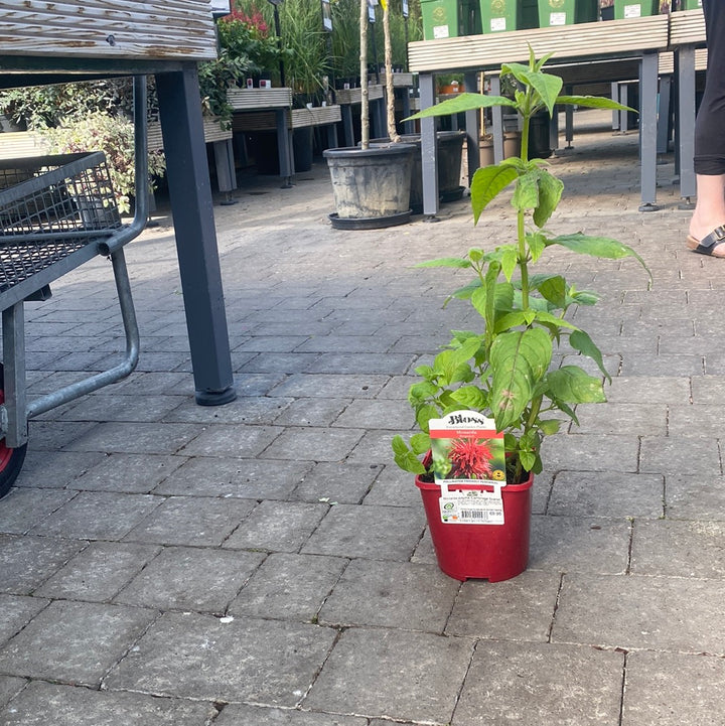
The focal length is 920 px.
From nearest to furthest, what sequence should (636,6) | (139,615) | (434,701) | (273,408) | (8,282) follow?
(434,701)
(139,615)
(8,282)
(273,408)
(636,6)

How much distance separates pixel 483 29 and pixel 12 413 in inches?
187

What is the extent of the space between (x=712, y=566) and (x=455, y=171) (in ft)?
19.5

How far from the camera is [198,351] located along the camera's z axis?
3.25m

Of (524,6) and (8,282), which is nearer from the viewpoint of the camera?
(8,282)

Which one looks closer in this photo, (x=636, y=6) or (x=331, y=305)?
(x=331, y=305)

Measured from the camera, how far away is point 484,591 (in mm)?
2004

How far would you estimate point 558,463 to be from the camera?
261 centimetres

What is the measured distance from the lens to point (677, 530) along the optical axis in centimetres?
218

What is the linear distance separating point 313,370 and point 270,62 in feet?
22.3

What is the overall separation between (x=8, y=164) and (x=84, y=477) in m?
1.07

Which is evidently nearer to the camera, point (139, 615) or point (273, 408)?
point (139, 615)

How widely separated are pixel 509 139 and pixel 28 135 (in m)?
4.58

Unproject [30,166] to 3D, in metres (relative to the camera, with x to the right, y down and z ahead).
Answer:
(-1.08, -0.64, 2.99)

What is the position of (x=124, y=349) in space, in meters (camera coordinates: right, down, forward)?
(-1.07, -0.06, 4.12)

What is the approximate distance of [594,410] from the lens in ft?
9.78

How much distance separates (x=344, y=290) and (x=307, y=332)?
2.61 feet

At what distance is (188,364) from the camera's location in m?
3.83

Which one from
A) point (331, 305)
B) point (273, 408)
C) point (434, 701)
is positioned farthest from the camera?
point (331, 305)

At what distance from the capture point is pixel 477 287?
1.94m

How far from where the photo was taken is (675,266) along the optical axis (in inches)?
185

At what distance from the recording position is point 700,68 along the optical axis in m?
6.62

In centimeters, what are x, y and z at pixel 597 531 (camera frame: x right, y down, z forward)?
(57, 41, 222)
